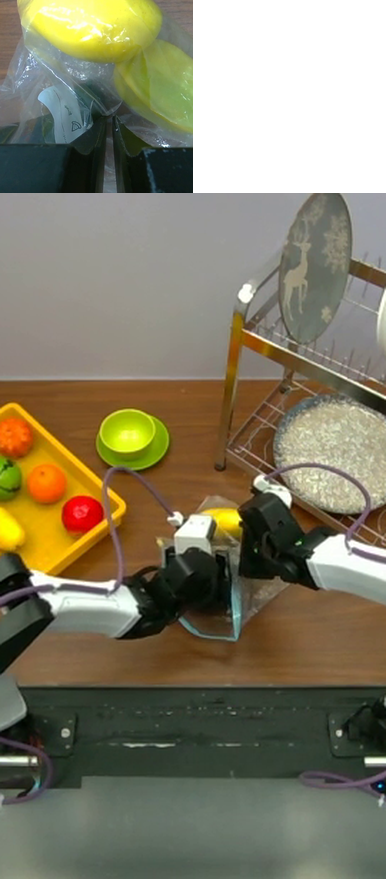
[request] Given point (145, 24) and point (129, 88), return the one closer to the camera. Tell me briefly.
[reply] Of point (129, 88) and point (145, 24), the one nearer the lens is point (145, 24).
[request] Estimate how far point (98, 12) lies from point (169, 144) in the physical scene. Tell me briefly.
[reply] The actual distance between point (169, 144) and point (98, 12) is close to 5.4 inches.
[request] How far is point (28, 114) away from the round yellow fruit at (91, 24)? Tell me briefly.
[reply] Between point (28, 114) and the round yellow fruit at (91, 24), the distance is 6.6 inches.
[request] Find the depth of the round yellow fruit at (91, 24). Tell me briefly.
[reply] The camera sees the round yellow fruit at (91, 24) at a depth of 3.8 inches.
